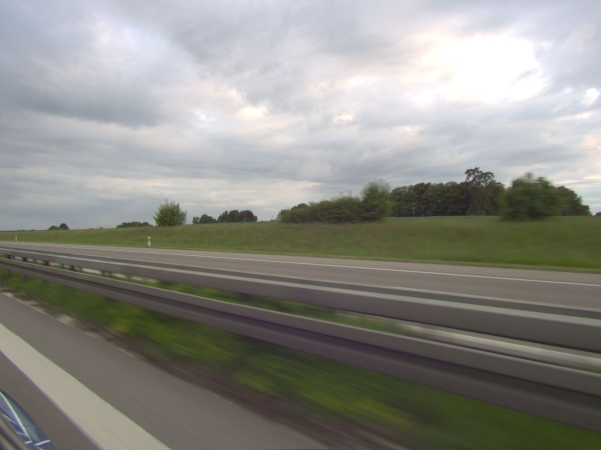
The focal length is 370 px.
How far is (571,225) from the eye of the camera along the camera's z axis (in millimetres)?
22471

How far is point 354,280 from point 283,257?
1106 cm

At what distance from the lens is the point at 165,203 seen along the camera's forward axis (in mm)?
59143

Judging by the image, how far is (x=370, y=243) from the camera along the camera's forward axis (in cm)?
2634

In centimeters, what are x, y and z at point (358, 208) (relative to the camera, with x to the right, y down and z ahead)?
(562, -159, 3615)

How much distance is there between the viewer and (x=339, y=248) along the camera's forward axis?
26.7m

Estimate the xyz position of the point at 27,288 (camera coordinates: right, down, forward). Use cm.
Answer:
(-710, 162, 992)

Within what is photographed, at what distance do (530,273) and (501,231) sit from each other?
990 centimetres

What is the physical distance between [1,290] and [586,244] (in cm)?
2359

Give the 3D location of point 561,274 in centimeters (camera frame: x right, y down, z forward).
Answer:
(937, 174, 1326)

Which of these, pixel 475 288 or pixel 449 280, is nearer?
pixel 475 288

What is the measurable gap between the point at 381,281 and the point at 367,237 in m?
16.1

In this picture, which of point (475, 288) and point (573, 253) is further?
point (573, 253)

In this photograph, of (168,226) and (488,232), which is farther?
(168,226)

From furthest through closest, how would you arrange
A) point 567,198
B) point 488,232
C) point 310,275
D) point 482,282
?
point 567,198 → point 488,232 → point 310,275 → point 482,282

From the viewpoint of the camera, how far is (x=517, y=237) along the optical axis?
70.4ft

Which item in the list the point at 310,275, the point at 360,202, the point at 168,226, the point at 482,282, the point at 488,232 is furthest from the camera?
the point at 168,226

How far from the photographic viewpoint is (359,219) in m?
35.2

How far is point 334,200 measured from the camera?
3780cm

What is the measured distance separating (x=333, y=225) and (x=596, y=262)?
68.0 ft

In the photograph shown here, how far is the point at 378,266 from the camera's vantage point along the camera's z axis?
1694 centimetres

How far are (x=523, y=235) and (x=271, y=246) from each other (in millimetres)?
18042

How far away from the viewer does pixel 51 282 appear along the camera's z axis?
36.7 ft
